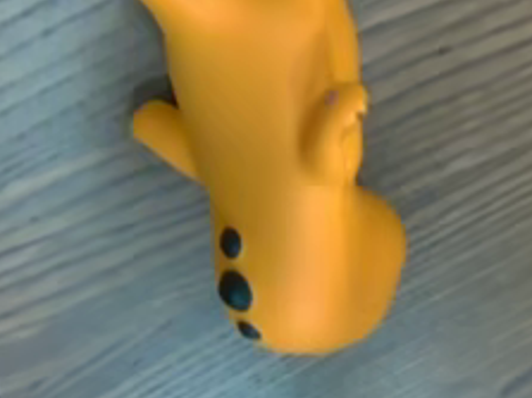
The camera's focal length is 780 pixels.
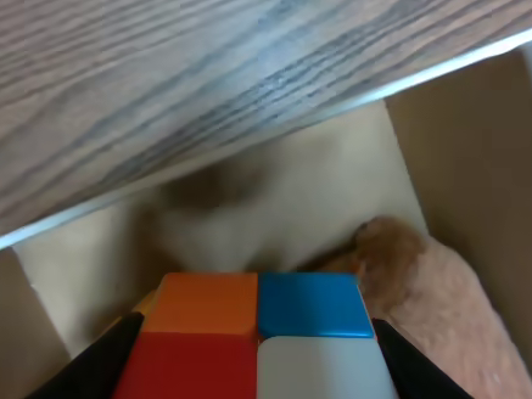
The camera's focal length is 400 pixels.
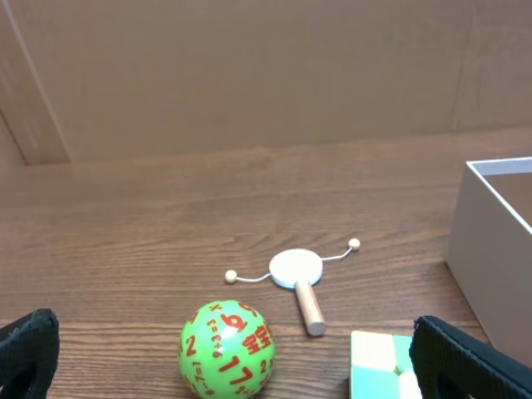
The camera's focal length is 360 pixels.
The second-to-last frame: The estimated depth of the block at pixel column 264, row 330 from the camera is 7.9cm.
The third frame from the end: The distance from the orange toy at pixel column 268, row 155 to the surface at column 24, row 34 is 10.5cm.
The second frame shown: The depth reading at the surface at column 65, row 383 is 6.1cm.
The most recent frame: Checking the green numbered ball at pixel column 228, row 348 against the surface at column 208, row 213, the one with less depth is the green numbered ball at pixel column 228, row 348.
